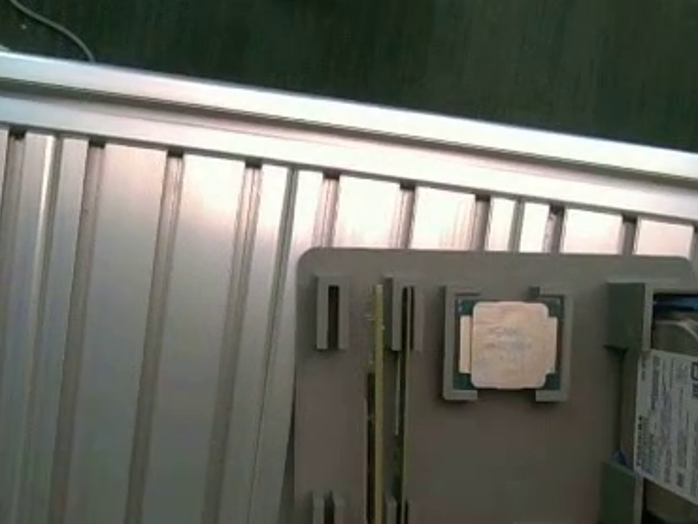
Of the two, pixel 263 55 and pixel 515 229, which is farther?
pixel 263 55

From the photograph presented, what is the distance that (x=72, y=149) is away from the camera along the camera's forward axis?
0.378 meters

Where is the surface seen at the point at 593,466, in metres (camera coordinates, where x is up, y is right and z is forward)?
(-0.108, 0.129, 0.387)

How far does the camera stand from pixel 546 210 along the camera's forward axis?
15.69 inches

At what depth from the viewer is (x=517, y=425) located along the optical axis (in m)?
0.383

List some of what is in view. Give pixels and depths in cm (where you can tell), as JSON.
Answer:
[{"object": "ram", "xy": [380, 425]}, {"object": "grey fixture tray", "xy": [495, 481], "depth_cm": 38.1}]

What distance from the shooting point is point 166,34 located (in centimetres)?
121.1

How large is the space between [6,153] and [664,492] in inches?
14.12

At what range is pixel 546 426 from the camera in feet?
1.264

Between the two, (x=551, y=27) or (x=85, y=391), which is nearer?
(x=85, y=391)

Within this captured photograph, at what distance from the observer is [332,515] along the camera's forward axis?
1.194 feet

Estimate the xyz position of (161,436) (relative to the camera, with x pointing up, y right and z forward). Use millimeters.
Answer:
(-90, -97, 374)

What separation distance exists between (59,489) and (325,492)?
13.8 centimetres

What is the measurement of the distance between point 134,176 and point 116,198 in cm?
1.5

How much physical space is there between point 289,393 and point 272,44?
3.094ft

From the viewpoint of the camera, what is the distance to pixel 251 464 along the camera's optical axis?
0.377m

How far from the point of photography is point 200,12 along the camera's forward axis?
121.9 centimetres

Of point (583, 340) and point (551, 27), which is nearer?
point (583, 340)
